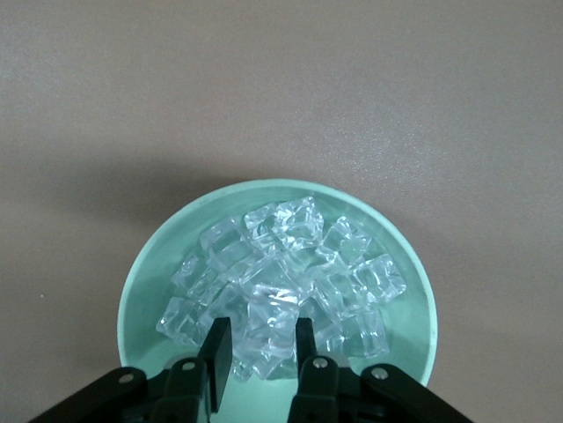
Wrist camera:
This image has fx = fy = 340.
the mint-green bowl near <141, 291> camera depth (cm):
15
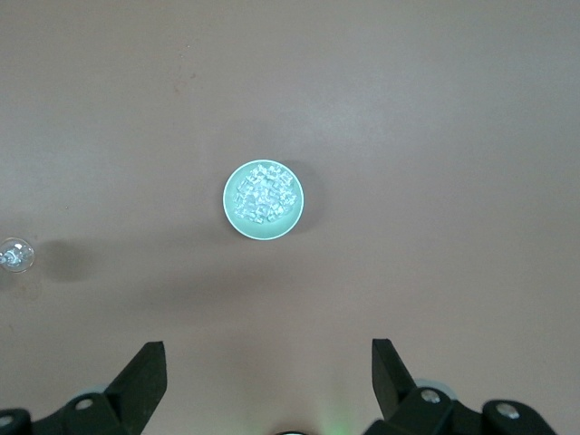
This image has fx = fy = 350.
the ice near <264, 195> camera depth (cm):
61
